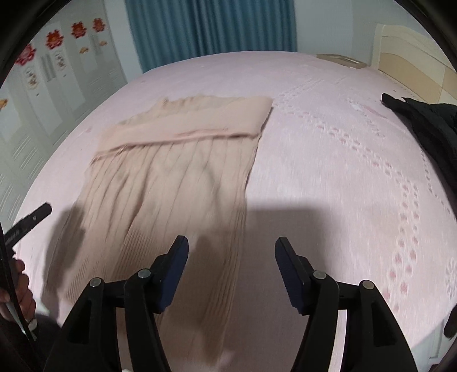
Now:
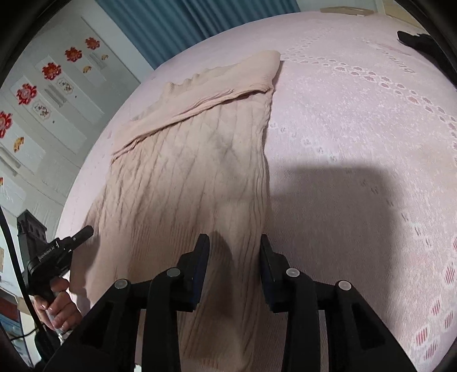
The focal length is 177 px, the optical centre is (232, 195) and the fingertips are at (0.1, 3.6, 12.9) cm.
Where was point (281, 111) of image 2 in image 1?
[264, 158]
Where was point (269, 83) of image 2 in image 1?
[258, 130]
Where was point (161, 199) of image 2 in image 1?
[151, 212]
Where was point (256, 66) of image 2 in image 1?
[250, 110]
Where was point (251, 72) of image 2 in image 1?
[244, 114]
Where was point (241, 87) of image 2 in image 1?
[234, 129]
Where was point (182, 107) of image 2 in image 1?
[175, 129]
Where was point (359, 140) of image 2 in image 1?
[322, 195]
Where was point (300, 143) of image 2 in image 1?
[276, 191]
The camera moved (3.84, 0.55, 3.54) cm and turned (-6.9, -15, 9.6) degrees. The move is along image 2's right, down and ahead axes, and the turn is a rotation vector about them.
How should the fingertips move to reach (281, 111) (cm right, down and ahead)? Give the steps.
In image 1: (264, 158)
Lens distortion: too large to triangulate
Depth by eye ≈ 18.7 cm
Right of the camera ≈ 5.8 cm
Down from the camera ≈ -9.9 cm
Offset = (right, down, depth) − fingertips = (5.8, -9.9, 18.7) − (0.1, 3.6, 12.9) = (5.7, -13.5, 5.8) cm
Between the fingers? no
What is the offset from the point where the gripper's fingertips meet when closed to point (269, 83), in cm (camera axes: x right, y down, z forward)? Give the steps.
In image 1: (258, 130)
Lens distortion: too large to triangulate
Depth by eye ≈ 20.9 cm
Right of the camera ≈ 5.2 cm
Down from the camera ≈ -15.6 cm
Offset = (right, down, depth) − fingertips = (5.2, -15.6, 20.9) − (0.1, 3.6, 12.9) = (5.1, -19.2, 8.0) cm
Between the fingers? no
